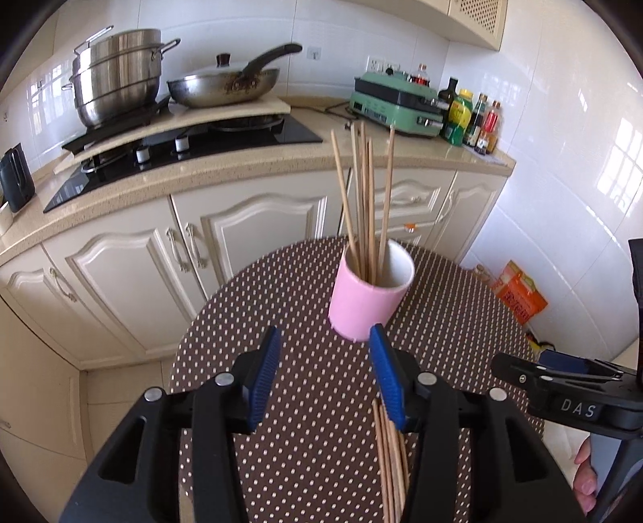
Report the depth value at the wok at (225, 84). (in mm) 405 mm
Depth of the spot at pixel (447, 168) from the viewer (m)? 0.638 m
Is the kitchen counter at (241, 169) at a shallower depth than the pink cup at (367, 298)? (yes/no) No
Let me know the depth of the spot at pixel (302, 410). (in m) 0.241 m
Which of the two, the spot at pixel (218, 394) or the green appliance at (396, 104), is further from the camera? The green appliance at (396, 104)
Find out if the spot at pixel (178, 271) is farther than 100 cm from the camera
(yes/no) No
